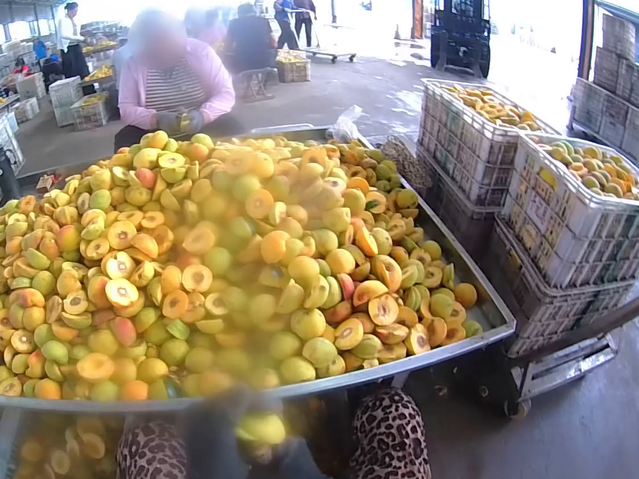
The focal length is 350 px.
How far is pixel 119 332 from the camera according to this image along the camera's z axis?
0.58 m

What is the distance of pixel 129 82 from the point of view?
4.200 ft

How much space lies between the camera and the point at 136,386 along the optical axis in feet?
1.74

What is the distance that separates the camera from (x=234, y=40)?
3.22 meters

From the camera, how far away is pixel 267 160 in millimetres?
822

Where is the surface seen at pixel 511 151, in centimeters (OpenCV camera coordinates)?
(62.2, -26.8, 96.3)

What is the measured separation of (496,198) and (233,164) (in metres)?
0.85

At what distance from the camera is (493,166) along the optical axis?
0.98m

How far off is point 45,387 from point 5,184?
1.06 m

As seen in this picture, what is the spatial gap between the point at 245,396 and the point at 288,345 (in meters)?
0.12

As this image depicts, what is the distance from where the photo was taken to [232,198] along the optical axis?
0.77m

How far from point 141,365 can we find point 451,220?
3.554ft

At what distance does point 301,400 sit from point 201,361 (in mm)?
329

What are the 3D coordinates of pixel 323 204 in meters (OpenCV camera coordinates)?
(0.010, -0.081, 0.809)

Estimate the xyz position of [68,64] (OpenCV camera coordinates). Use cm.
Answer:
(-333.7, -249.7, 345.3)

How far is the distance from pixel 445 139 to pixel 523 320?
2.279ft

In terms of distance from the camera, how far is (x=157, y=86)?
4.301 feet

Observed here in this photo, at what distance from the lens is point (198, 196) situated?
78.5 cm
